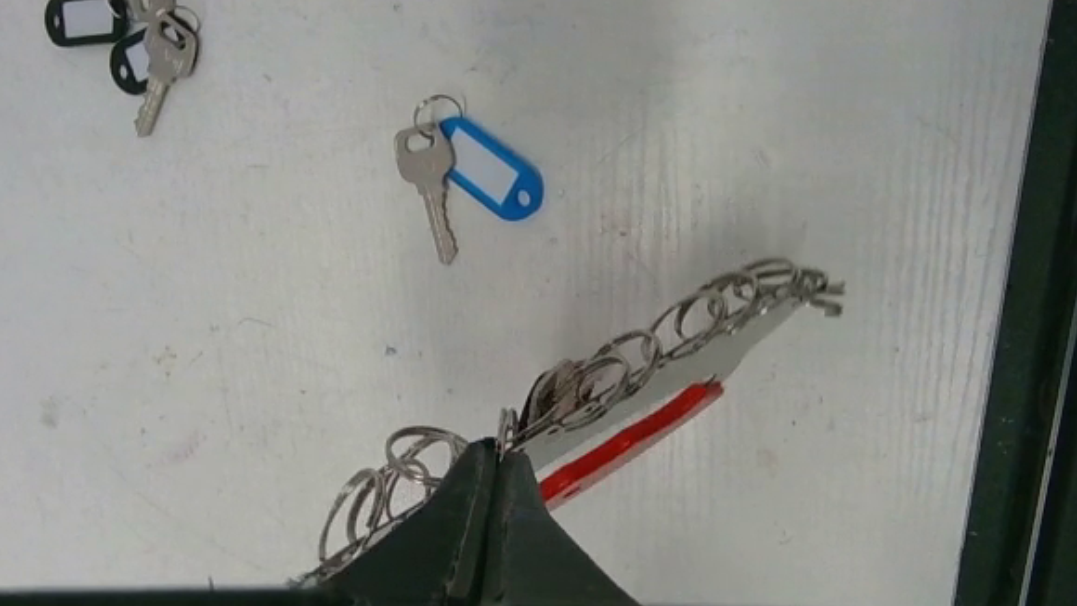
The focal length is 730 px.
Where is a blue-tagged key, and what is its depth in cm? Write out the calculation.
Pixel: (493, 173)
Endpoints: (450, 142), (538, 207)
Apparent span = sqrt((538 - 450)**2 + (207 - 142)**2) = 109 px
Physical span ~ 4.1 cm
Distance = focal length * physical span / apparent span = 730 * 4.1 / 109 = 27.5 cm
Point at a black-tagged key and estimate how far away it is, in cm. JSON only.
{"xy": [78, 19], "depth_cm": 31.2}
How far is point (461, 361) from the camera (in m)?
0.300
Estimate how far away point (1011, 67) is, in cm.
21.0
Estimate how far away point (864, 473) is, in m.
0.258
